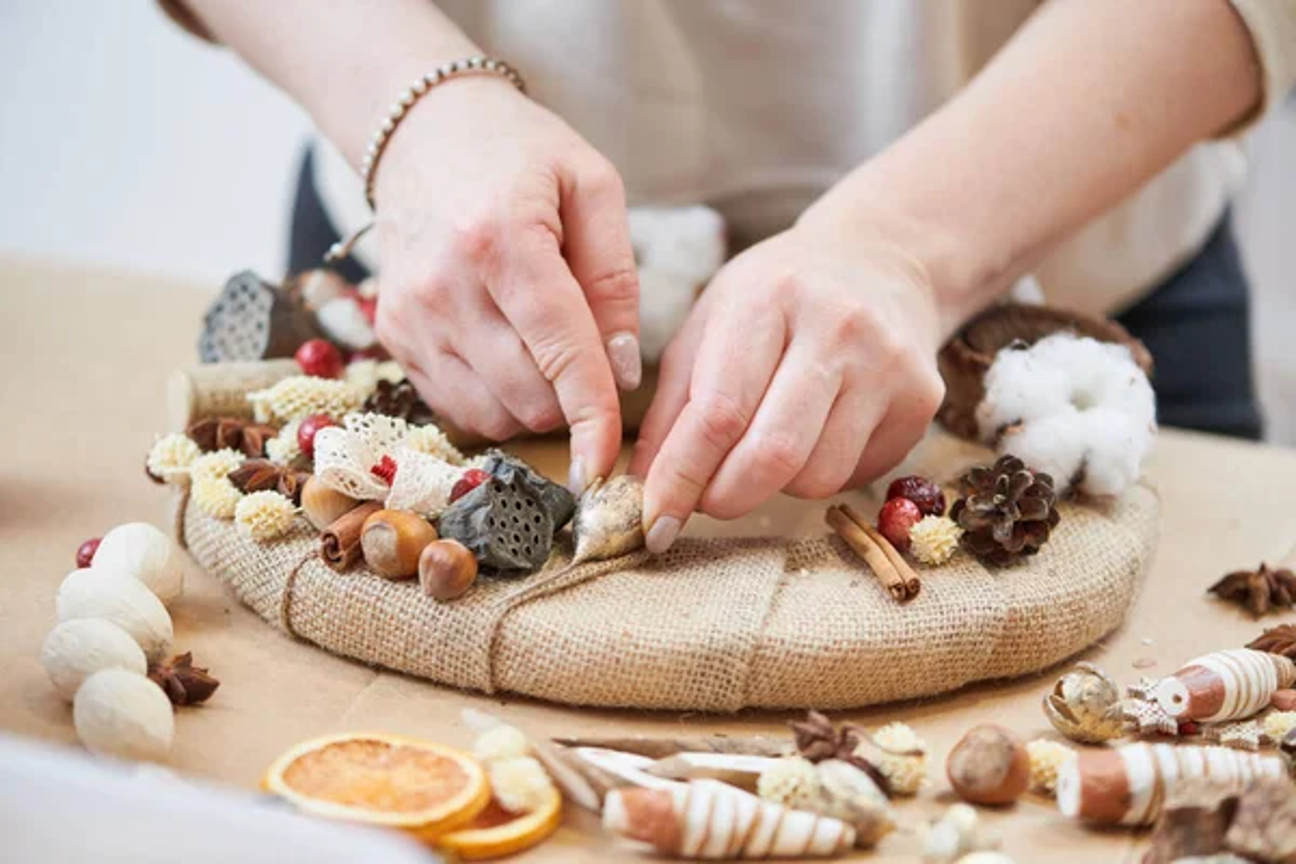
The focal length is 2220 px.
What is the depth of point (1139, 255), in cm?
99.6
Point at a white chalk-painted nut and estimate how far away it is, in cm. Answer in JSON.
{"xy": [117, 608], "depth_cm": 69.3}
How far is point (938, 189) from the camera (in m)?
0.82
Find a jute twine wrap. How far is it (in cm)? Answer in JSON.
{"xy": [713, 610], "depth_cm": 69.7}
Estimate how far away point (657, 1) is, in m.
0.93
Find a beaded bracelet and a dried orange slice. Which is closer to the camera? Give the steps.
Beaded bracelet: pixel (417, 96), depth ≈ 81.6 cm
Dried orange slice: pixel (383, 783), depth ≈ 61.9 cm
Depths: 61.9 < 81.6
Answer: dried orange slice
